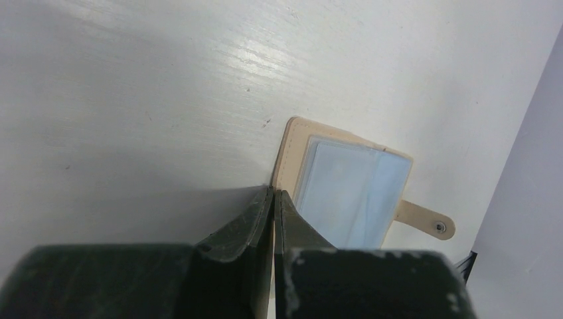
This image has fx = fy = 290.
Could you estimate how far the spot at (494, 261) is from the camera, in centimeters?
=> 62.2 cm
Need depth of the spot at (284, 69) from the camera. I need it in centimeters.
=> 13.6 cm
From the camera's point of view, is the spot at (200, 147) more than 30 cm away?
=> nope
